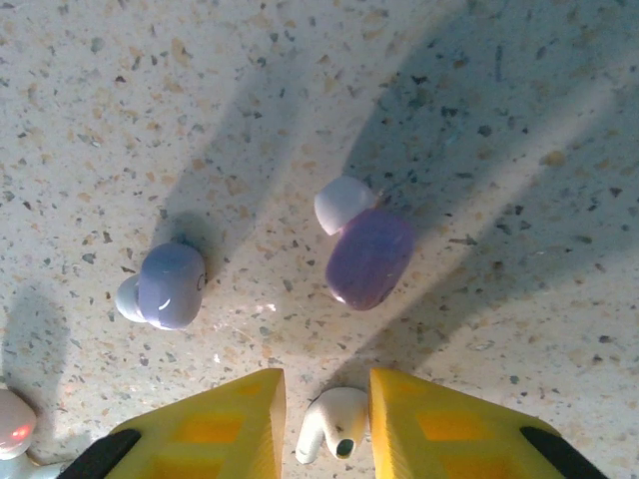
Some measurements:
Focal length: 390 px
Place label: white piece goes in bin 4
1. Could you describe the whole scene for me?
A yellow two-fingered gripper reaches over a pale speckled surface, with a small glossy white item at its fingertips. Rounded purple and lavender pieces with white parts lie farther out, and a pinkish rounded piece is at the left edge. Strong light casts long shadows across the surface.
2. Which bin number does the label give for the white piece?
The label says the white piece goes in bin 4.
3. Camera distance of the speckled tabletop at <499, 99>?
7.2 cm
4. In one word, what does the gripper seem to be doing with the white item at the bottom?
Grasping
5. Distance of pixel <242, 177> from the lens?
8.8 cm
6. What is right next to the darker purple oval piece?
A smooth white rounded piece
